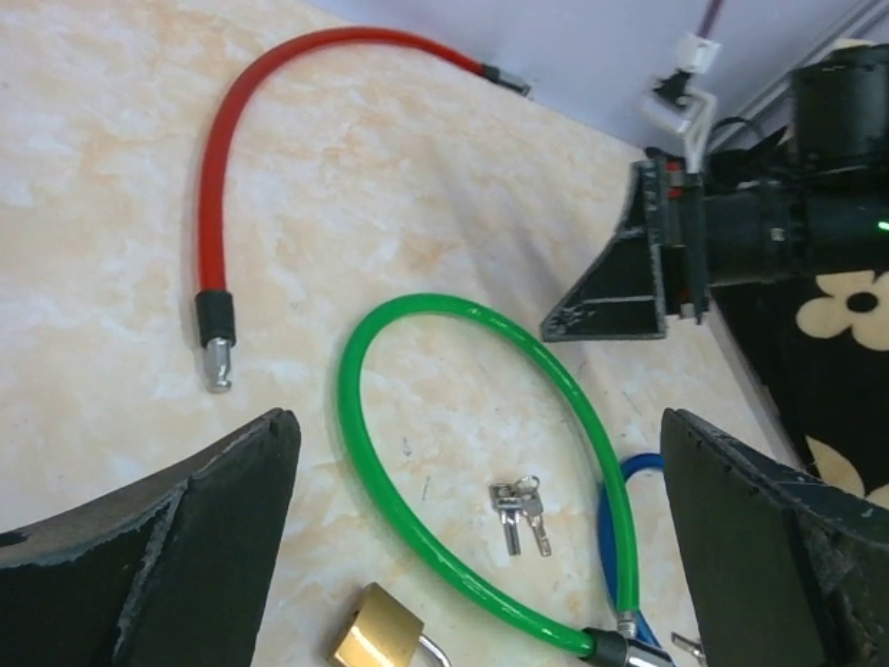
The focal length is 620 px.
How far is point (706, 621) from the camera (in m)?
0.117
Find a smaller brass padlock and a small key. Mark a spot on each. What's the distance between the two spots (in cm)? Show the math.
Smaller brass padlock: pixel (377, 641), depth ≈ 25.8 cm
Small key: pixel (505, 501), depth ≈ 35.7 cm
Offset across the image ≈ 6.7 cm
Depth offset = 35.7 − 25.8 = 9.9 cm
Straight-line distance = √(offset across the image² + depth offset²) = √(6.7² + 9.9²) = 12.0 cm
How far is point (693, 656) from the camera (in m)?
0.389
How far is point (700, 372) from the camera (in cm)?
59.9
